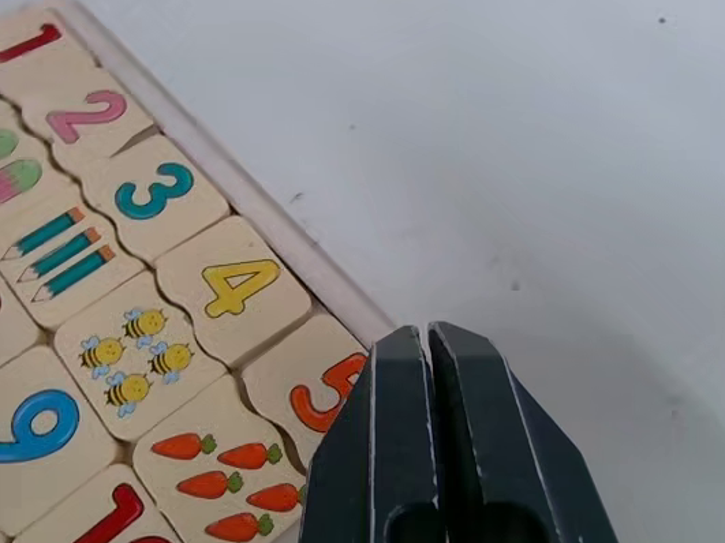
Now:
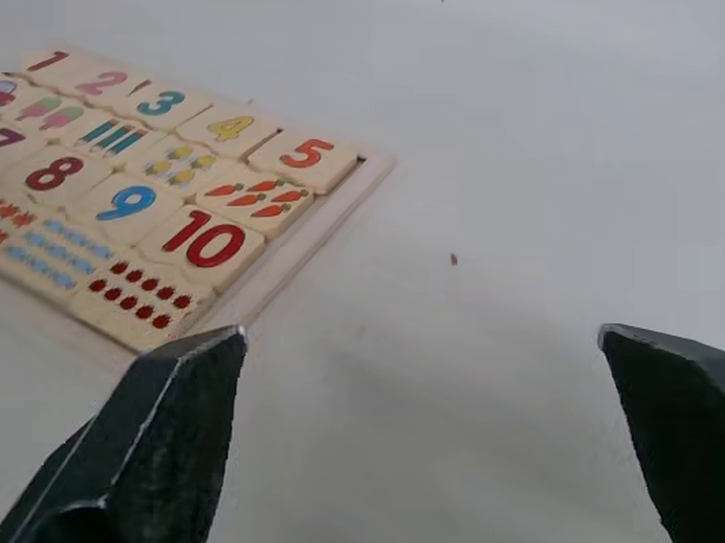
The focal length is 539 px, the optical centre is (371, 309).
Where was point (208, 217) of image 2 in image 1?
[139, 509]
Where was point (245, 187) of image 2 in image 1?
[217, 449]
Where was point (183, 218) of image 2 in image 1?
[101, 499]
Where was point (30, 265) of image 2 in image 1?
out of view
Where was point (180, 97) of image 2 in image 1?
[187, 184]
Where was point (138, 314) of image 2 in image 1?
out of view
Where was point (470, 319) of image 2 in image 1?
out of view
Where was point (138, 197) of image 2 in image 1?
[53, 419]
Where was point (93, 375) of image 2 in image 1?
out of view
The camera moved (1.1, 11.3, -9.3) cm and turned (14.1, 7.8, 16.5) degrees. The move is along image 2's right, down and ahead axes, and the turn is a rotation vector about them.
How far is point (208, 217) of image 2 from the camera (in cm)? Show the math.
In image 1: (139, 509)
Lens distortion: small
With the camera's turn undone = (139, 509) rotated by (-14.1, -7.8, -16.5) degrees = (106, 788)
Disparity in y = 788 - 217 = 571 px
Pixels from centre = 788 - 309 = 479 px
Depth = (focal length * move down - pixels from centre * move ahead) / disparity = (539 * 11.3 - 479 * (-9.3)) / 571 = (6090.7 - (-4454.7)) / 571 = 10545.4 / 571 = 18.5 cm
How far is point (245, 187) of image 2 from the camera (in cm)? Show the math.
In image 1: (217, 449)
Lens distortion: small
With the camera's turn undone = (217, 449) rotated by (-14.1, -7.8, -16.5) degrees = (187, 671)
Disparity in y = 671 - 187 = 484 px
Pixels from centre = 671 - 309 = 362 px
Depth = (focal length * move down - pixels from centre * move ahead) / disparity = (539 * 11.3 - 362 * (-9.3)) / 484 = (6090.7 - (-3366.6)) / 484 = 9457.3 / 484 = 19.5 cm
